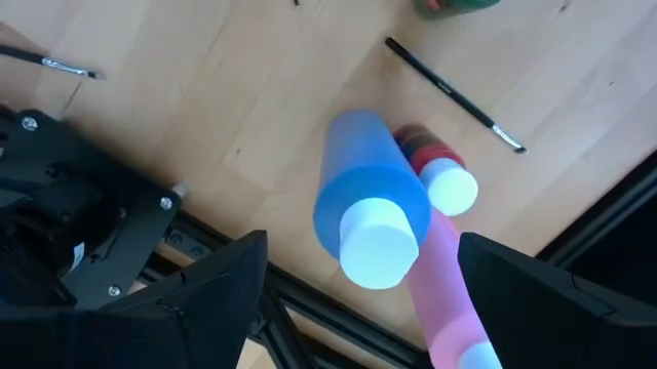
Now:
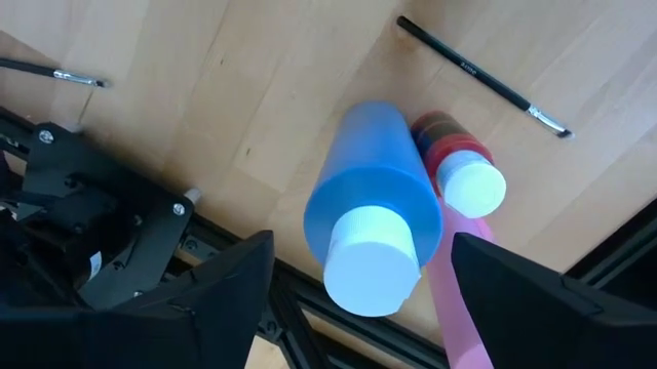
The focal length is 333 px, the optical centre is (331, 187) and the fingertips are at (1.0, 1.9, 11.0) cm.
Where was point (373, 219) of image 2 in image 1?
[381, 208]
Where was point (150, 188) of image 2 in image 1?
[137, 180]
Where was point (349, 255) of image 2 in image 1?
[362, 236]
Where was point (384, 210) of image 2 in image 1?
[388, 202]
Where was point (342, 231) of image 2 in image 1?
[353, 217]
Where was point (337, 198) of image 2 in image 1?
[346, 191]
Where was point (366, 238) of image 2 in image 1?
[377, 222]
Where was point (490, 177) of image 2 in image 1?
[465, 181]
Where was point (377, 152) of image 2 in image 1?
[374, 154]
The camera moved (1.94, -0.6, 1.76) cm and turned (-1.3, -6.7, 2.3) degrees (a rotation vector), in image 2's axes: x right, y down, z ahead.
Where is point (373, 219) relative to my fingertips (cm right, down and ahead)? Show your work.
In image 1: (381, 208)
Lens distortion: small
Corrected for the turn = (381, 208) rotated by (1.3, 6.7, -2.3) degrees = (422, 198)
Disparity in x = 422 − 373 = 49 px
Pixels from centre = 422 − 331 = 91 px
Depth = (focal length × move right − pixels from centre × move ahead) ÷ disparity = (333 × 1.94 − 91 × 1.76) ÷ 49 = (646.02 − 160.16) ÷ 49 = 485.86 ÷ 49 = 9.9 cm
Right of the camera = (x − centre x) × depth ÷ focal length = (373 − 331) × 9.9 ÷ 333 = 1.2 cm
Down from the camera = (y − centre y) × depth ÷ focal length = (219 − 187) × 9.9 ÷ 333 = 1.0 cm
Offset = (right, down, depth) − fingertips = (1.2, 1.0, 9.9) − (1.0, 1.9, 11.0) = (0.2, -0.9, -1.1) cm
Between the fingers? maybe
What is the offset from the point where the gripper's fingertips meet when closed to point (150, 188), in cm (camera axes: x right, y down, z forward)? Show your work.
In image 1: (137, 180)
Lens distortion: small
Corrected for the turn = (137, 180) rotated by (1.3, 6.7, -2.3) degrees = (186, 180)
Disparity in x = 186 − 150 = 36 px
Pixels from centre = 186 − 331 = -145 px
Depth = (focal length × move right − pixels from centre × move ahead) ÷ disparity = (333 × 1.94 − (-145) × 1.76) ÷ 36 = (646.02 − (-255.2)) ÷ 36 = 901.22 ÷ 36 = 25.0 cm
Right of the camera = (x − centre x) × depth ÷ focal length = (150 − 331) × 25.0 ÷ 333 = -13.6 cm
Down from the camera = (y − centre y) × depth ÷ focal length = (188 − 187) × 25.0 ÷ 333 = 0.1 cm
Offset = (right, down, depth) − fingertips = (-13.6, 0.1, 25.0) − (1.0, 1.9, 11.0) = (-14.6, -1.8, 14.0) cm
Between the fingers? no
